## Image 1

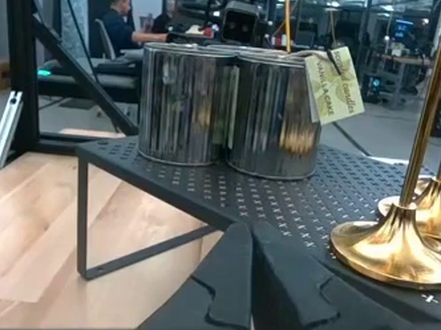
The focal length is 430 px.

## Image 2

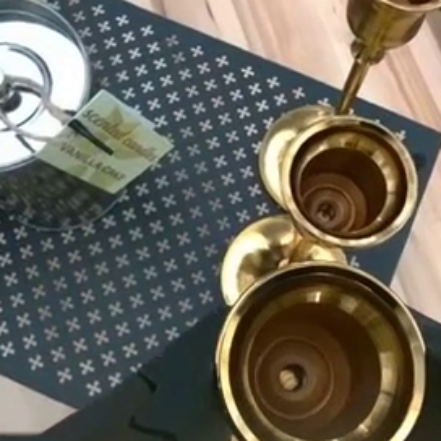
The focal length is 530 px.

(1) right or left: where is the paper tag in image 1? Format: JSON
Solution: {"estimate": "right"}
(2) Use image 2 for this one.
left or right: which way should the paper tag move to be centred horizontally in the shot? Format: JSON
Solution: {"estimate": "right"}
